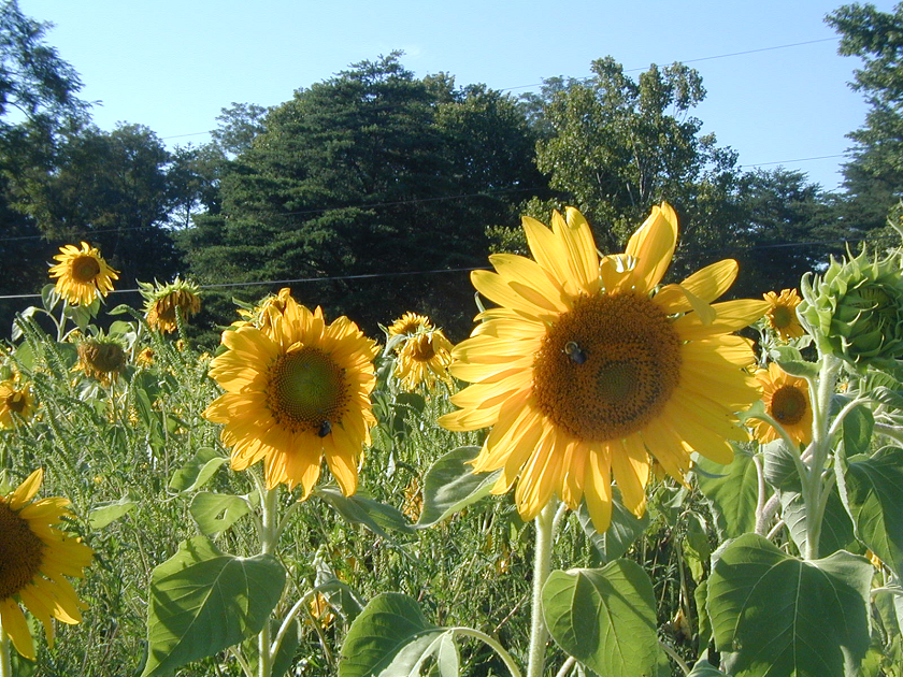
the brown flower center @ x=607, y=366 camera distance - 97.4 centimeters
the point at x=727, y=503 observed depth - 116.5 centimeters
the point at x=522, y=283 distance from lens - 95.8 centimeters
the point at x=772, y=570 camera depth - 100.2 centimeters
d(the point at x=353, y=430, the brown flower center @ x=607, y=366) - 30.8 centimeters
line length the point at x=727, y=503 to the point at x=522, y=283 - 34.1 centimeters
